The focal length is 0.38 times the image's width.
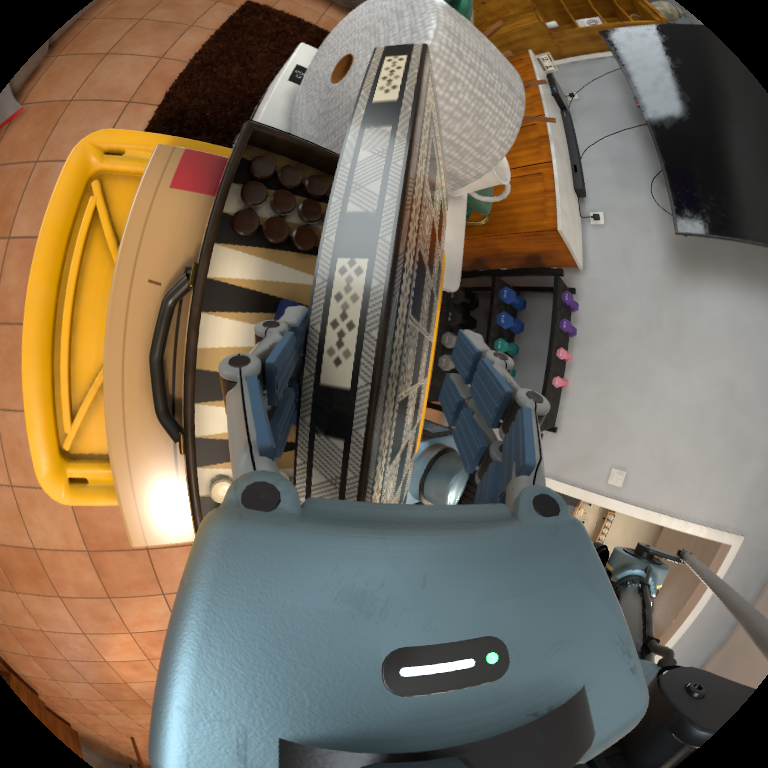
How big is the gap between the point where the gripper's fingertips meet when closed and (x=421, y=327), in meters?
0.105

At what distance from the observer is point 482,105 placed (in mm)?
343

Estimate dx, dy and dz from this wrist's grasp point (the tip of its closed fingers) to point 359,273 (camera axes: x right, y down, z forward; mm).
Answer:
(-10, -43, -25)

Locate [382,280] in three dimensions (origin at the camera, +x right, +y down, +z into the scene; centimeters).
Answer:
(-0.1, -4.5, 12.2)

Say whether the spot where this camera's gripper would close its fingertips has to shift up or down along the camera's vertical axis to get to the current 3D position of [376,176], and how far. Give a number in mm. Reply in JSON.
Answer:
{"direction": "up", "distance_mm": 95}

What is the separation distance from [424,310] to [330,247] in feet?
0.431

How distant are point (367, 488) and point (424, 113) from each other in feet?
0.739

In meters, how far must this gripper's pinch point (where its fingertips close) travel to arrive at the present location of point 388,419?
0.030

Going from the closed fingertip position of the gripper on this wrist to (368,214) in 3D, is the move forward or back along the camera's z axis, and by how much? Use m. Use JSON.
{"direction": "back", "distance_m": 0.028}

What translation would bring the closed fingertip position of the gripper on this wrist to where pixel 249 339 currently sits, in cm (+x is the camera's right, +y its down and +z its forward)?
(-14.2, -4.0, 13.5)

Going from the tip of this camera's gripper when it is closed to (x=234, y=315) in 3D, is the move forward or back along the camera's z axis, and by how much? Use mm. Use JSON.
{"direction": "forward", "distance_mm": 119}

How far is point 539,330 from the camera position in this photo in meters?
1.443

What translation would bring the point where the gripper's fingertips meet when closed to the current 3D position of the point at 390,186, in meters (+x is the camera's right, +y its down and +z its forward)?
(0.004, -0.088, -0.032)

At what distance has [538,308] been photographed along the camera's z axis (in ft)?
4.733

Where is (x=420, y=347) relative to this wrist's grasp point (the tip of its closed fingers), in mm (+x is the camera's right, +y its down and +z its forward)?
(34, -25, 105)

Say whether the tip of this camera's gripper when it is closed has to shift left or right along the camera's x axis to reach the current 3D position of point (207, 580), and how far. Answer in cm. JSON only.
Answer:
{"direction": "left", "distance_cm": 2.5}

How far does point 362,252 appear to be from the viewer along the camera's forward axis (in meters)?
0.123

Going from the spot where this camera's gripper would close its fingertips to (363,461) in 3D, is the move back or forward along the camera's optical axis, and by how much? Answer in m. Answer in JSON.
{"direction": "back", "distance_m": 0.018}

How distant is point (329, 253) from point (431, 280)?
0.159 meters

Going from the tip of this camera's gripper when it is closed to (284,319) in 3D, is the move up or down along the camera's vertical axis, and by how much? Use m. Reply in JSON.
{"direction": "up", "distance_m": 0.022}
